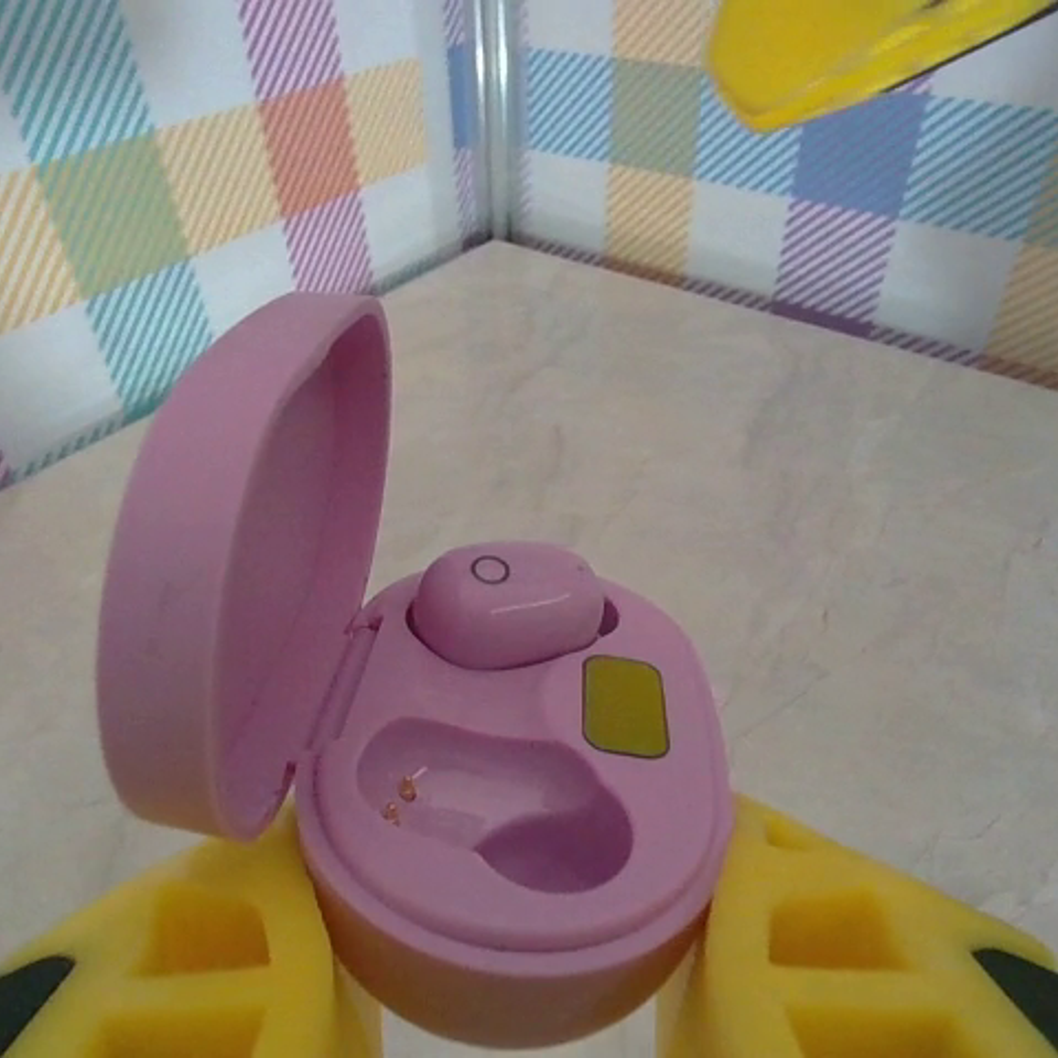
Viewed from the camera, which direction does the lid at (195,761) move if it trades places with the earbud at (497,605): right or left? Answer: Right.
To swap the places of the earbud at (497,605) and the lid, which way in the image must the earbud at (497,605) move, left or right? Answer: Left.
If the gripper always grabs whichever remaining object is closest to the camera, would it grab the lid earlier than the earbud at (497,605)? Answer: Yes.
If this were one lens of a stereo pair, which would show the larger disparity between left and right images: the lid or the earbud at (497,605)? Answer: The lid.
